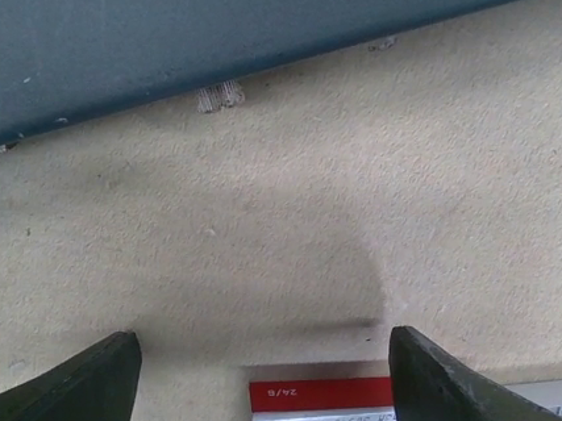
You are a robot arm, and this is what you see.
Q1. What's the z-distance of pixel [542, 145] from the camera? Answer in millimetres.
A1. 147

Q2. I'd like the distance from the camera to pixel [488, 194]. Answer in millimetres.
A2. 149

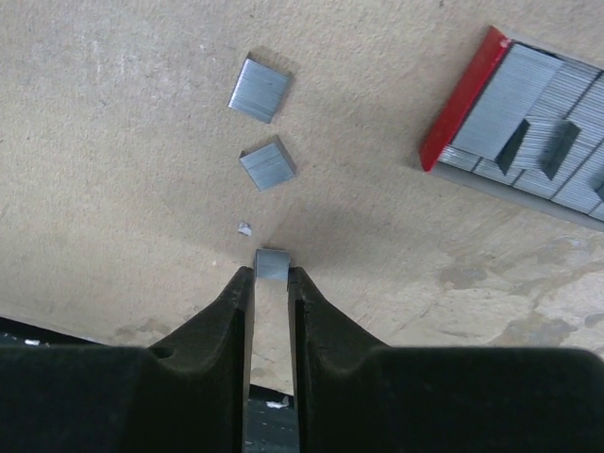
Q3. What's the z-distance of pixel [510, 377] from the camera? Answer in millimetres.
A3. 34

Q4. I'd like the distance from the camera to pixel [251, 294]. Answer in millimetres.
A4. 124

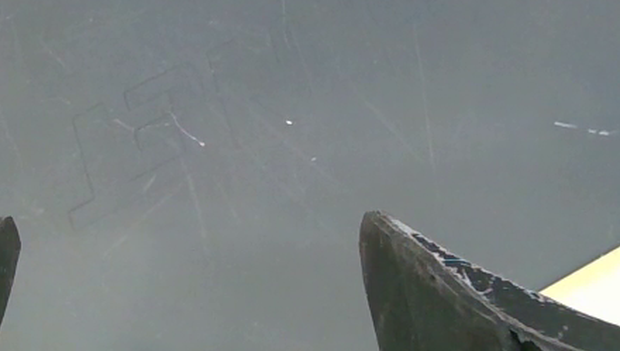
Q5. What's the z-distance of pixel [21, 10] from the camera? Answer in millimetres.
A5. 268

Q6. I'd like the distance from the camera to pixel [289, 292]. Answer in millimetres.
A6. 274

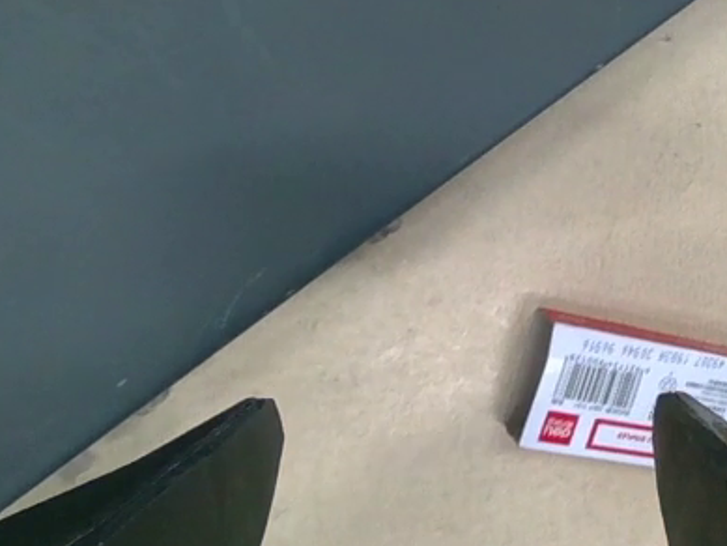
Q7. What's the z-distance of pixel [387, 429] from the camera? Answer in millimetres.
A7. 231

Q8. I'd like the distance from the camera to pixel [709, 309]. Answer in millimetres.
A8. 234

